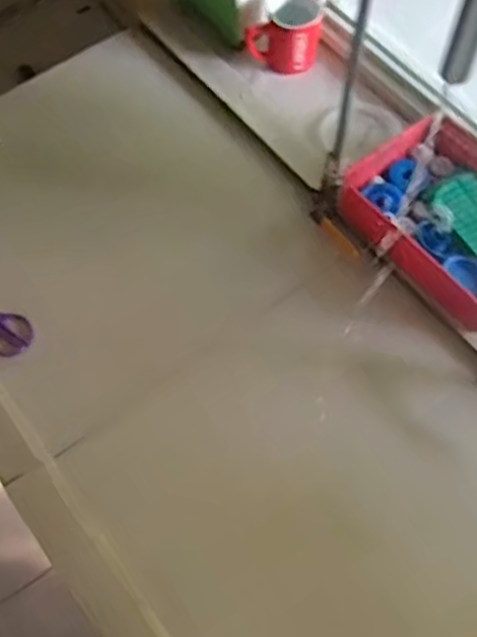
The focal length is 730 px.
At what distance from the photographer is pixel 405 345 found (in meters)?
0.876

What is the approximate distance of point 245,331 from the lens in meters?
0.884

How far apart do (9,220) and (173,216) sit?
0.715 ft

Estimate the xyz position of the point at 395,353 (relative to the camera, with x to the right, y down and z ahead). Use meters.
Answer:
(0.187, 0.042, 0.875)

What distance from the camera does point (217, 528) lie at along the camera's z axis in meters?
0.852

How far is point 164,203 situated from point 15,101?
274 mm

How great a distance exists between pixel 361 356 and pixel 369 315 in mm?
51

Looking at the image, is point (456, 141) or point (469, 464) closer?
point (469, 464)

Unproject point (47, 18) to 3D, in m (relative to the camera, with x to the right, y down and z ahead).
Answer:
(-0.374, -0.587, 1.428)

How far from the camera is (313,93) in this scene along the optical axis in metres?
1.105

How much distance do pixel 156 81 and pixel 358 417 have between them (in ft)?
1.728

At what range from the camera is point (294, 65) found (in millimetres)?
1090

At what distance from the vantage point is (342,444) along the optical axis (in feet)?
2.861

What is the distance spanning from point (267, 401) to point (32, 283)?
339 mm

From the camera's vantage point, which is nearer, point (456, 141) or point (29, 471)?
point (29, 471)

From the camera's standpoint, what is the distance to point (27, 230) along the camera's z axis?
3.162 feet

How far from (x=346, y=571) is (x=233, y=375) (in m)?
0.259

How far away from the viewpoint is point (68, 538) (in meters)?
0.756

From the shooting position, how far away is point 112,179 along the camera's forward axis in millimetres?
981

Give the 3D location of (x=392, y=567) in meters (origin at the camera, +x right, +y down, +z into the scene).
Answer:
(0.176, 0.285, 0.841)

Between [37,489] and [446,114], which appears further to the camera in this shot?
[446,114]

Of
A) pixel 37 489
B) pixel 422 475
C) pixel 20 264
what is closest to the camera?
pixel 37 489

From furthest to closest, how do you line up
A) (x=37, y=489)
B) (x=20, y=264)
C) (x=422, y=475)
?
1. (x=20, y=264)
2. (x=422, y=475)
3. (x=37, y=489)
